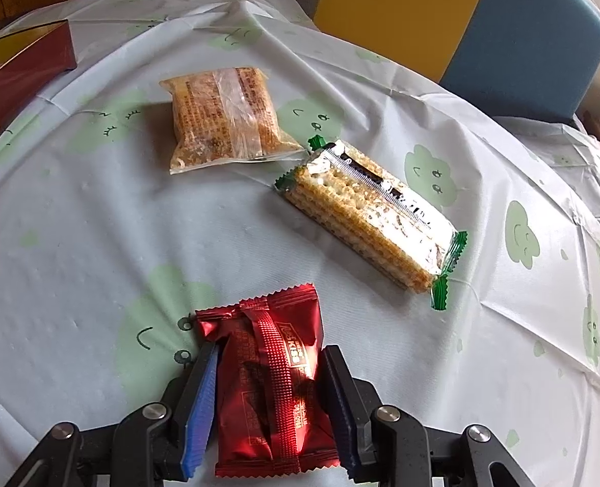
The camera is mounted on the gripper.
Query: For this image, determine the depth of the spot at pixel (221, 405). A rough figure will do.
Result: 0.10 m
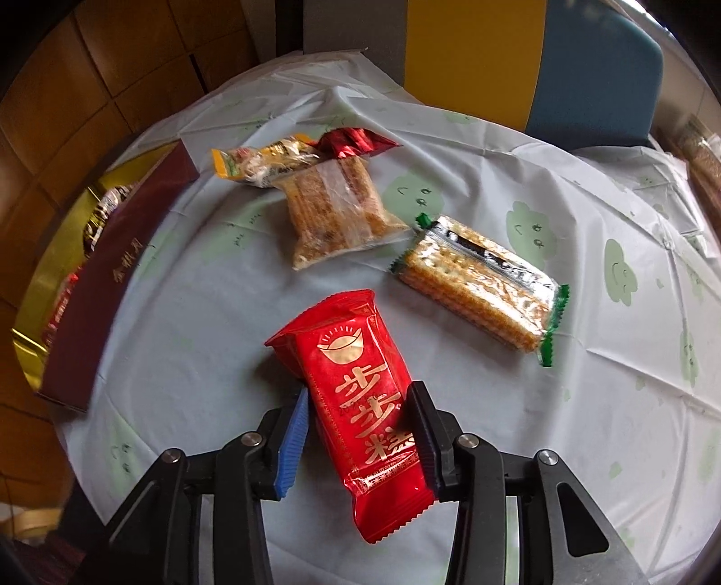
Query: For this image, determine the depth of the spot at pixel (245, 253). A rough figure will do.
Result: 0.18 m
